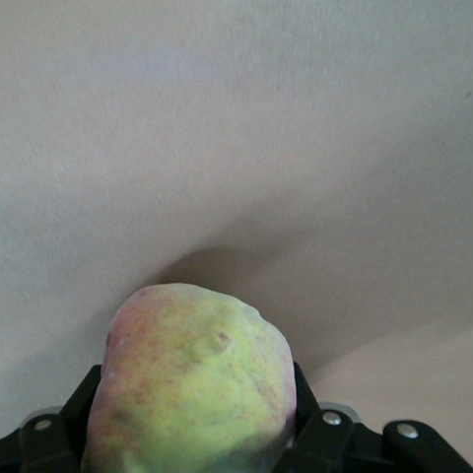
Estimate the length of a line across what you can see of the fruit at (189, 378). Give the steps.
Real size ≈ 6.0 cm
Edge pixels: (101, 378), (294, 378)
Apparent size = 294 - 101 = 193 px
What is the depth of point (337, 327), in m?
0.163
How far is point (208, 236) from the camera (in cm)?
15.1
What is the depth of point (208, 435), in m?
0.098
